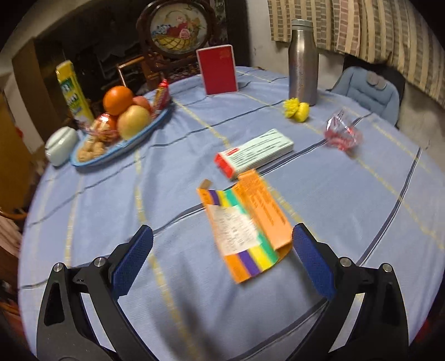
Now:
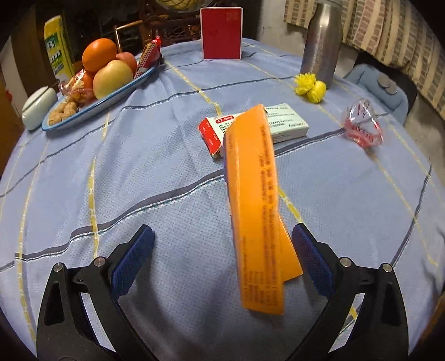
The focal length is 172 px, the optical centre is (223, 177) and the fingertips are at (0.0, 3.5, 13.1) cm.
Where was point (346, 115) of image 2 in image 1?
[326, 128]
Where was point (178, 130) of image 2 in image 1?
[199, 161]
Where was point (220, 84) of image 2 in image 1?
[225, 118]
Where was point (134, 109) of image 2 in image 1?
[160, 147]
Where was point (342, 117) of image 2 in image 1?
[323, 130]
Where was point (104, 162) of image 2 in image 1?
[146, 189]
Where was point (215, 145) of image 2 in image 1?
[229, 172]
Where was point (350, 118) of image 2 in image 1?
[328, 130]
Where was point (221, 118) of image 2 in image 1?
[229, 151]
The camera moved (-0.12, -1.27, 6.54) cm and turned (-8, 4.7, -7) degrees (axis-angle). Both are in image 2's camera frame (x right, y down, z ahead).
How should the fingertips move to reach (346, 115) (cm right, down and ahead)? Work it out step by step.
In image 1: (326, 128)
Lens distortion: too large to triangulate
Depth by eye ≈ 16.6 cm
Right of the camera ≈ 15.8 cm
Down from the camera ≈ -7.9 cm
From the fingertips = (right, down, depth) - fingertips = (15.8, -7.9, 16.6) - (0.0, 3.5, 13.1) = (15.8, -11.4, 3.5) cm
If I closed now, would that point be between the fingertips? no
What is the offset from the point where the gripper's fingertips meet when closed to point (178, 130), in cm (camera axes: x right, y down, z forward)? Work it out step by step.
In image 1: (199, 161)
Lens distortion: small
With the camera's turn undone = (199, 161) rotated by (8, -4.7, 7) degrees = (187, 132)
Parallax in x = 187 - 178 = 9 px, too small to triangulate
Depth by eye ≈ 17.8 cm
Right of the camera ≈ -4.8 cm
Down from the camera ≈ -5.2 cm
From the fingertips = (right, down, depth) - fingertips = (-4.8, -5.2, 17.8) - (0.0, 3.5, 13.1) = (-4.8, -8.7, 4.7) cm
If I closed now, would that point be between the fingertips? no
